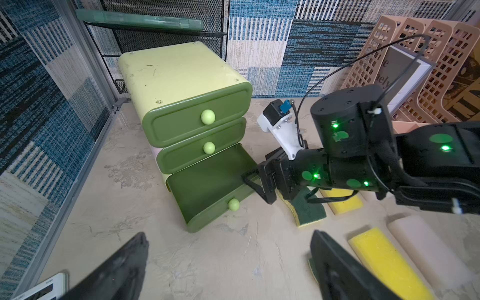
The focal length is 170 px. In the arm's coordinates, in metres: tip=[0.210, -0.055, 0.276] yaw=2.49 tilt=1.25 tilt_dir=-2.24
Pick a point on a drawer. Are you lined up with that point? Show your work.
Drawer: pixel (177, 156)
Spot straight below the gripper: (221, 295)
Offset right in the picture: about -0.092 m
Offset up in the picture: about 0.174 m
Picture right, in the arm's axes = (cos(yaw), sin(yaw)) = (cos(2.49), sin(2.49)) = (-0.795, 0.606)
Picture up, in the arm's axes = (-sin(yaw), cos(yaw)) = (-0.606, -0.795)
Move = offset right * picture right + offset up * picture up = -0.092 * (-0.795, 0.606) + 0.174 * (-0.606, -0.795) = (-0.032, -0.194) m
Target = tip + move = (0.210, -0.055) + (-0.032, -0.194) = (0.178, -0.249) m
Length of the move = sqrt((-0.032)^2 + (-0.194)^2) = 0.197 m
Lined up (within 0.02 m)? 0.197 >= 0.02, so no
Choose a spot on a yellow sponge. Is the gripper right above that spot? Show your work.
Yellow sponge: pixel (377, 253)
Spot straight below the gripper: (221, 295)
Offset right in the picture: about 0.297 m
Offset up in the picture: about 0.058 m
Picture right, in the arm's axes = (cos(yaw), sin(yaw)) = (cos(2.49), sin(2.49)) = (-0.795, 0.606)
Picture up, in the arm's axes = (-sin(yaw), cos(yaw)) = (-0.606, -0.795)
Move = offset right * picture right + offset up * picture up = 0.297 * (-0.795, 0.606) + 0.058 * (-0.606, -0.795) = (-0.271, 0.134) m
Target = tip + move = (0.210, -0.055) + (-0.271, 0.134) = (-0.061, 0.079) m
Length of the move = sqrt((-0.271)^2 + 0.134^2) = 0.302 m
Lined up (within 0.02 m)? 0.302 >= 0.02, so no
